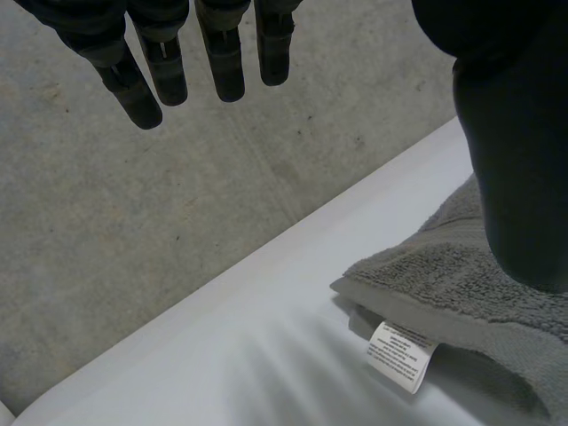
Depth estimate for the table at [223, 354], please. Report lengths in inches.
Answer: Around 13.5 in
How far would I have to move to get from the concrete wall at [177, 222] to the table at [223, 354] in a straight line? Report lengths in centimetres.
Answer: Around 33.9 cm
